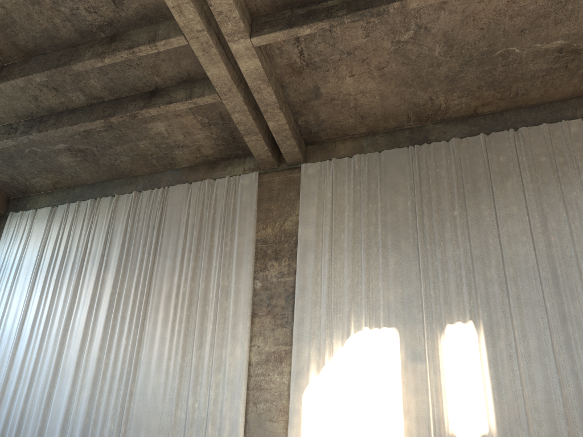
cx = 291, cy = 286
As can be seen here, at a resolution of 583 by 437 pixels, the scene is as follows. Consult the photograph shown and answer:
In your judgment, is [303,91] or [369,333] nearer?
[369,333]

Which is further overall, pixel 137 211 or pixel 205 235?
pixel 137 211

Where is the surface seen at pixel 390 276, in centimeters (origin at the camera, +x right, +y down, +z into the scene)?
(199, -19, 1000)

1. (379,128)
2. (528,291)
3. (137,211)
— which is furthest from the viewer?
(137,211)

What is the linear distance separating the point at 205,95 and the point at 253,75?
1.19m

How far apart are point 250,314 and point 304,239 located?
2024mm

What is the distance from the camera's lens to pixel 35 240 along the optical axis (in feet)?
44.6

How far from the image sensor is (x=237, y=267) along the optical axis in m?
11.2

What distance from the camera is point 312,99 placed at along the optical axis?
35.8 feet

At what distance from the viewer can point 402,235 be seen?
33.8 ft

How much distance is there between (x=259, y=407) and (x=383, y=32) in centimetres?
753

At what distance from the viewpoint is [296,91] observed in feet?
35.2

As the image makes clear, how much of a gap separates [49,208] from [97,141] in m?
2.80

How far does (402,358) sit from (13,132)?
10.2 m

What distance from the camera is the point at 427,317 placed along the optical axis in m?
9.40

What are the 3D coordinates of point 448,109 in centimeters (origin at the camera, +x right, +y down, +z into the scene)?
(347, -390, 1103)

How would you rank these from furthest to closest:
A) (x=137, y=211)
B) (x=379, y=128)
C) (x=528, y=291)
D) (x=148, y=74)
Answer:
(x=137, y=211), (x=379, y=128), (x=148, y=74), (x=528, y=291)

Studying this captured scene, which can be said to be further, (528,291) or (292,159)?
(292,159)

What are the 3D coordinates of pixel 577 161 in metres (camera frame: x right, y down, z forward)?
(5.62, -2.45, 9.82)

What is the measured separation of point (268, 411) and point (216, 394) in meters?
1.13

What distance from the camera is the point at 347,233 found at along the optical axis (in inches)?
421

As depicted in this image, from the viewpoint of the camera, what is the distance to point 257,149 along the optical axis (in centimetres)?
1166

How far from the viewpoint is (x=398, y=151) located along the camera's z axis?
1119cm
